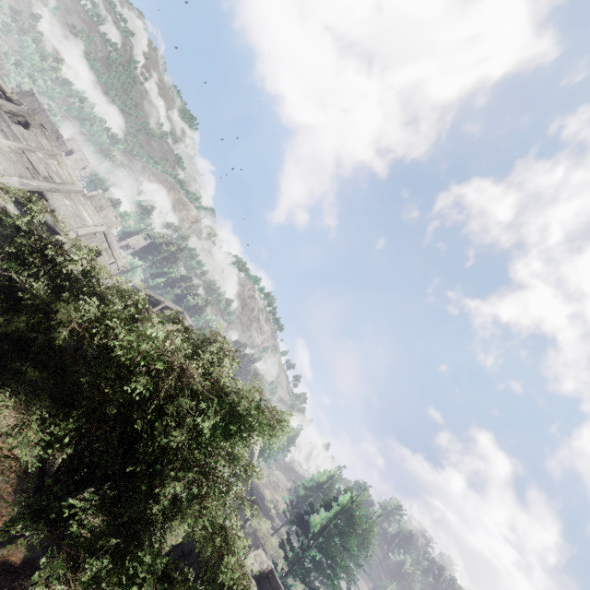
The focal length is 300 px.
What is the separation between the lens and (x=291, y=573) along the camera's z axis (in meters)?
21.3

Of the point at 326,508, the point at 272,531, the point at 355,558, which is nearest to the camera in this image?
the point at 326,508

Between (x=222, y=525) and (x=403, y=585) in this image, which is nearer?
(x=222, y=525)

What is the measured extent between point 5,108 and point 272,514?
54.2 m

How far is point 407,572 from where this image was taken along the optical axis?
69.7 metres

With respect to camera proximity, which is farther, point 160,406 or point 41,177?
point 41,177

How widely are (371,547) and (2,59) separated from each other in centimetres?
11585

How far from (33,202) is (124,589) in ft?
28.8

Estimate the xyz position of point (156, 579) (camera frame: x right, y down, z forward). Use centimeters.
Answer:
(-246, 504, 523)

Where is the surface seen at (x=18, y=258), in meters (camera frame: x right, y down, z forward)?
(-7.70, -1.02, 8.23)

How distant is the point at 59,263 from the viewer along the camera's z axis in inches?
312

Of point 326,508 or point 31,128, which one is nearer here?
point 31,128

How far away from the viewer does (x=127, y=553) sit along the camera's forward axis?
536 cm

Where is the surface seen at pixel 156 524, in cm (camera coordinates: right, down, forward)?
(-324, 535, 689)

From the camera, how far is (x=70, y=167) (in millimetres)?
68750

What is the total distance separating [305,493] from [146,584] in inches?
1589

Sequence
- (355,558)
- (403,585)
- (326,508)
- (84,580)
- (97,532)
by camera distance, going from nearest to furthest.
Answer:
(84,580), (97,532), (326,508), (355,558), (403,585)

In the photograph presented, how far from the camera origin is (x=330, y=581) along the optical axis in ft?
66.3

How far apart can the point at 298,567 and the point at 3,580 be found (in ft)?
65.1

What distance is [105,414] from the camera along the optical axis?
7094 mm

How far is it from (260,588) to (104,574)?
1247 centimetres

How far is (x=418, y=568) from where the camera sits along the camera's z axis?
71.0m

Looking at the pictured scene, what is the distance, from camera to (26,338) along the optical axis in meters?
7.57
